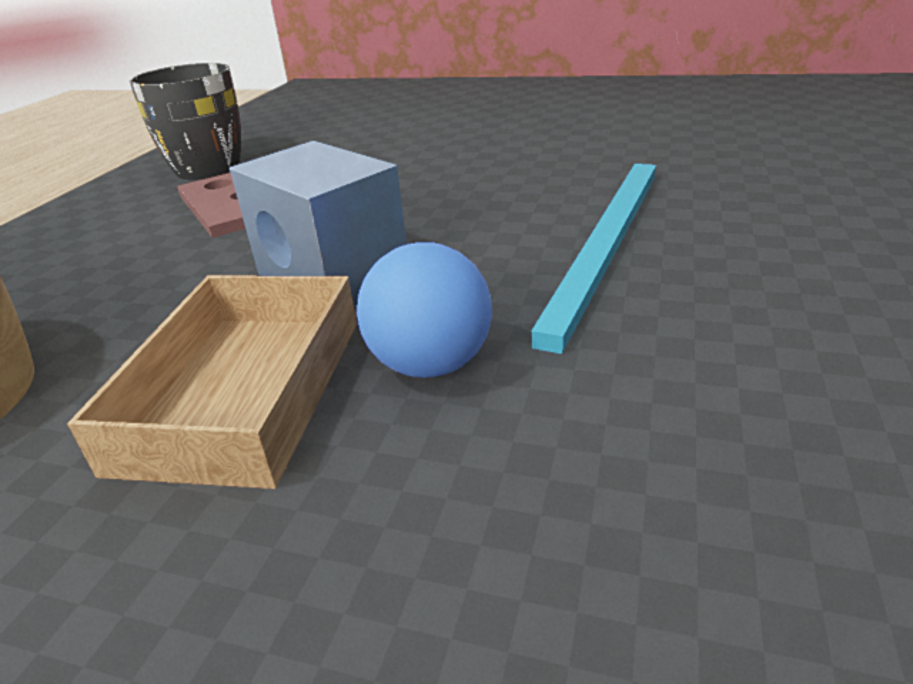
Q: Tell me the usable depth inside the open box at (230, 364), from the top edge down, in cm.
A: 2.9 centimetres
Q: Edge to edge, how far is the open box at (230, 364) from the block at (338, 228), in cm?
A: 0.8 centimetres
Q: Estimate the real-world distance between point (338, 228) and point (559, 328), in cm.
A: 13.7 centimetres
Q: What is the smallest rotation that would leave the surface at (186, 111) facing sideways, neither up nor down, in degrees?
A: 3 deg
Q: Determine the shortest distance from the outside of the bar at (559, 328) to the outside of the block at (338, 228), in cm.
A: 10.1 centimetres
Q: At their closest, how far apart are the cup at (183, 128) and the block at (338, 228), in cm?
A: 20.0 centimetres
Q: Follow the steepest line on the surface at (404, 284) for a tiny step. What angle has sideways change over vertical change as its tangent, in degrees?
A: 53 deg
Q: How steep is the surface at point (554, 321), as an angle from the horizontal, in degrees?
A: 0 deg
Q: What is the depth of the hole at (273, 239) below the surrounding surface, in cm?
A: 1.2 centimetres
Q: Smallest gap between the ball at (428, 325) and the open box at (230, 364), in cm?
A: 1.8 centimetres
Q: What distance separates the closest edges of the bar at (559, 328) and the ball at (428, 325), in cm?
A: 2.6 centimetres
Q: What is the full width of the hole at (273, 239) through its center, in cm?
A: 3.7 centimetres
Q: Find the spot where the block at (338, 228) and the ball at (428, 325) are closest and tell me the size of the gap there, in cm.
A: 4.9 centimetres
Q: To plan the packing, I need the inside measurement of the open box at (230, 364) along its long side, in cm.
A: 12.4 centimetres
